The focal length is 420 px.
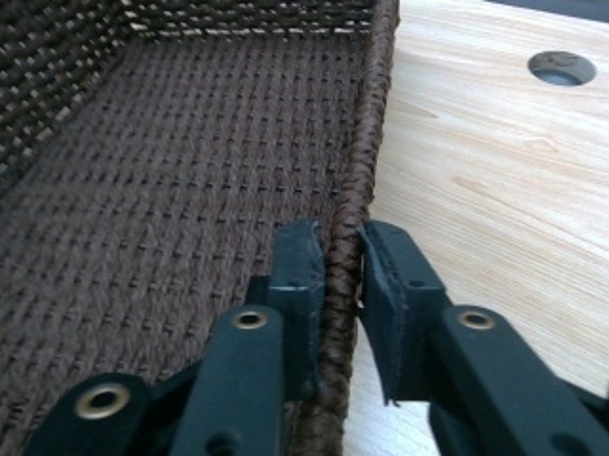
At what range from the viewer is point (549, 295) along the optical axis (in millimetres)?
217

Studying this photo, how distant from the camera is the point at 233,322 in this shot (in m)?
0.071

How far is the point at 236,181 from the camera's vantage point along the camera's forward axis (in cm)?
25.9

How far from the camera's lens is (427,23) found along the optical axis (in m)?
0.392

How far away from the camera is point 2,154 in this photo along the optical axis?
27.1 centimetres

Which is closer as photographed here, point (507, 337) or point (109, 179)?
point (507, 337)

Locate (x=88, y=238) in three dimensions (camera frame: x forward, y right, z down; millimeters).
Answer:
(244, -128, 6)

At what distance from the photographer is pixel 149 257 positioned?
0.757ft

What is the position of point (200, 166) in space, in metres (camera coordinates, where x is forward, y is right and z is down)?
(0.272, -0.068, -0.041)

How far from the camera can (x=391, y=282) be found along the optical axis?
8.2cm

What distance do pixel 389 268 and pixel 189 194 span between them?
19.5cm

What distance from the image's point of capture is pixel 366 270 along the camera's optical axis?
3.85 inches

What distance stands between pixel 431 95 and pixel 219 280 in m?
0.224

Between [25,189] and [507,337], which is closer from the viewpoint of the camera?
[507,337]

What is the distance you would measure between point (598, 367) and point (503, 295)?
0.051 meters

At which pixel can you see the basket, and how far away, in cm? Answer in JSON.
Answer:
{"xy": [137, 190], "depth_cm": 26.3}

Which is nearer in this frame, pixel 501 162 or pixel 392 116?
pixel 501 162

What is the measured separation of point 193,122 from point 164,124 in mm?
22
